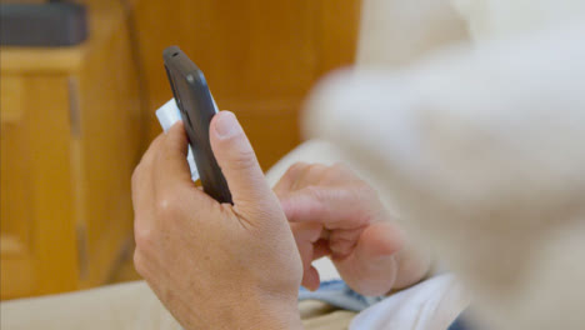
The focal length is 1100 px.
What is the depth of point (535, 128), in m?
0.433
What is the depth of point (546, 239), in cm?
43.9
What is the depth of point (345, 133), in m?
0.446
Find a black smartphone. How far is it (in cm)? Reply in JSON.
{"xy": [196, 118], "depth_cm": 77.8}
